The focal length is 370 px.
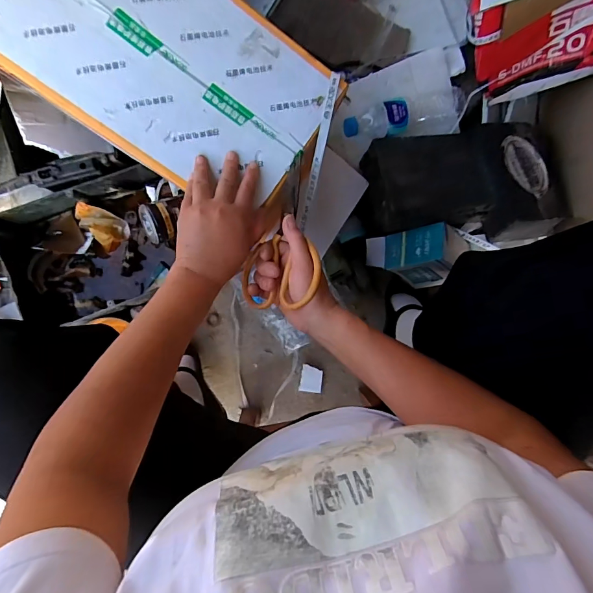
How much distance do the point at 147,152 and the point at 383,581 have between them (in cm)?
48.0

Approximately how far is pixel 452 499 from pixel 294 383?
2.178 feet

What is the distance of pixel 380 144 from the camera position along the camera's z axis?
0.684 m

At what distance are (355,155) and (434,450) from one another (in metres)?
0.618

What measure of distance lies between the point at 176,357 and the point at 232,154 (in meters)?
0.257

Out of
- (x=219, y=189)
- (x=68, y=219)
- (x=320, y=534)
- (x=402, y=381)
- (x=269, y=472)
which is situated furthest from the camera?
(x=68, y=219)

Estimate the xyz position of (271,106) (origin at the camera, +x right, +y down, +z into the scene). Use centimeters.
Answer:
(-3.2, -24.2, 47.5)

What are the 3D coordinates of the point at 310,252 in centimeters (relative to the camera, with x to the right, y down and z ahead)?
(1.6, -5.1, 43.0)

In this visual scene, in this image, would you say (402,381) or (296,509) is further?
(402,381)

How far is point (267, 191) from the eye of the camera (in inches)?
19.01

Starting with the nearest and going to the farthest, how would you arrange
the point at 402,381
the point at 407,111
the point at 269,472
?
1. the point at 269,472
2. the point at 402,381
3. the point at 407,111

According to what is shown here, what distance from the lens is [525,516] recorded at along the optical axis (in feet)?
0.630

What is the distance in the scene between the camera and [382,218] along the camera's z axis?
678 millimetres

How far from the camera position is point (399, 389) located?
0.394m

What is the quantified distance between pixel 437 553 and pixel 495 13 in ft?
2.306

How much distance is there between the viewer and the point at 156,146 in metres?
0.463

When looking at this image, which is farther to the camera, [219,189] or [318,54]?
[318,54]

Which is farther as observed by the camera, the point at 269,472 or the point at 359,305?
the point at 359,305

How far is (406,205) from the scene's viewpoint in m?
0.661

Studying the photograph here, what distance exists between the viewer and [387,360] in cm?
40.0

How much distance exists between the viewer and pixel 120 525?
300 millimetres

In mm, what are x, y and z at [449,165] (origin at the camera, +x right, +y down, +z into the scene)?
(274, -235, 670)
